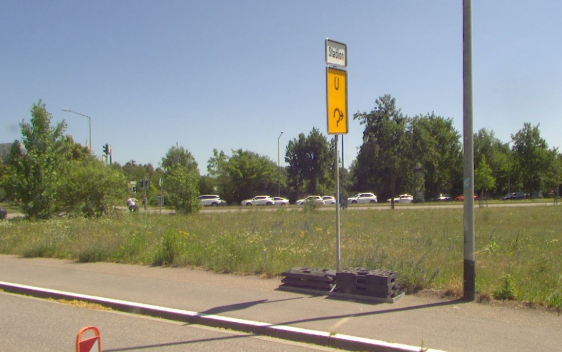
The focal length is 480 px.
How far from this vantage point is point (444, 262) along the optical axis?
9306 mm

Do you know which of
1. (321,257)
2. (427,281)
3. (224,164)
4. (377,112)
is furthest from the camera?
(224,164)

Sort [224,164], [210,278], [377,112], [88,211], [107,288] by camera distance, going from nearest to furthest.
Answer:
[107,288] < [210,278] < [88,211] < [377,112] < [224,164]

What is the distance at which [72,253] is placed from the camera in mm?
11764

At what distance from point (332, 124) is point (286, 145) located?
2509 inches

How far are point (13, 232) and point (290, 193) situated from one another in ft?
199

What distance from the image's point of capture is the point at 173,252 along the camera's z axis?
10044 mm

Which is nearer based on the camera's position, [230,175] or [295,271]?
[295,271]

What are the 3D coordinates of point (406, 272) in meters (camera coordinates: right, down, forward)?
(1.90, 1.41, 7.09)

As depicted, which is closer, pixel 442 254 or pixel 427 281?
pixel 427 281

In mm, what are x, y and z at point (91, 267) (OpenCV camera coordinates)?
(-3902, 1818, 10070)

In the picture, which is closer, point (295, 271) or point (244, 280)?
point (295, 271)

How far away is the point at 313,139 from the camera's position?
69.0 meters

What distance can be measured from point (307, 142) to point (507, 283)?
62.3 meters

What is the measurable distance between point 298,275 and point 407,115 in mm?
40725

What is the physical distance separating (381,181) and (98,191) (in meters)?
55.8

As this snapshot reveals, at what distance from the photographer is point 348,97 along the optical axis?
710 cm

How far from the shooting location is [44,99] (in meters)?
25.5

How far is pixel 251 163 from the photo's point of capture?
69644 millimetres

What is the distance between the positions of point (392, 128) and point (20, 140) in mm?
30247

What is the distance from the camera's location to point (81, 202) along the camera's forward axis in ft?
85.8

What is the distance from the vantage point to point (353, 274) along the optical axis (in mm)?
6627

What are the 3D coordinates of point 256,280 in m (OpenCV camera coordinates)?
(-0.40, 1.69, 8.00)
